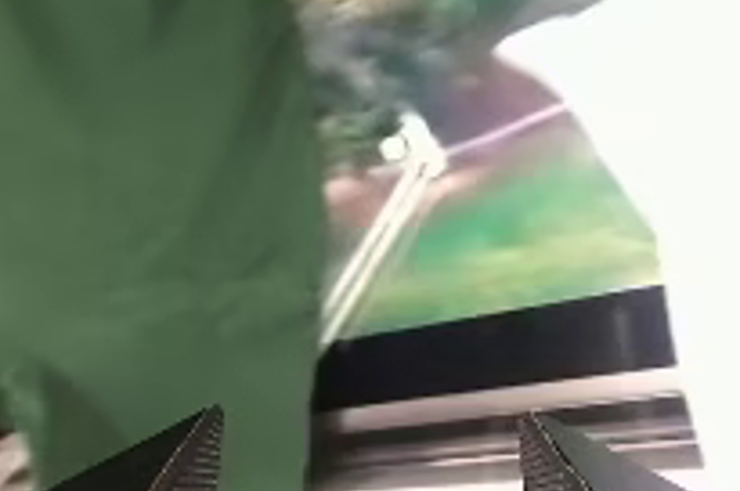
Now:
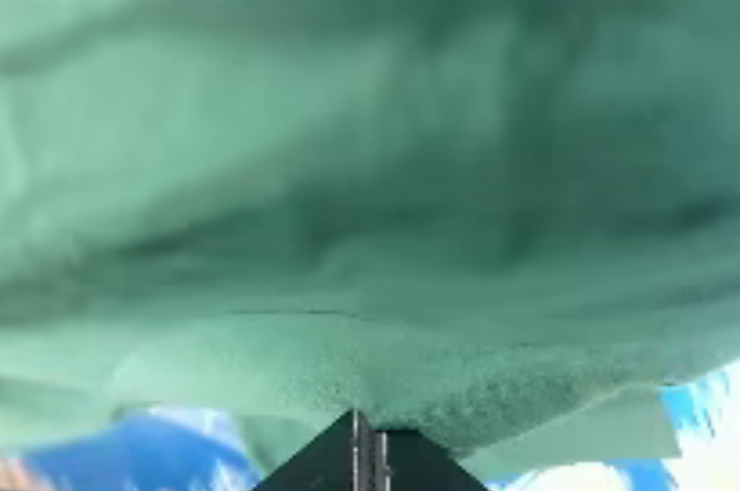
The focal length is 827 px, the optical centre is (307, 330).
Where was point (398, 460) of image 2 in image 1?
on the gripper
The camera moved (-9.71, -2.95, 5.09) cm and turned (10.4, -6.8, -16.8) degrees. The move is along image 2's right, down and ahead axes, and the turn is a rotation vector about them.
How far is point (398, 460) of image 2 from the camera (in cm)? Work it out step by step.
Match in image 1: it moves with the camera, so can't triangulate
Estimated depth: about 14.6 cm
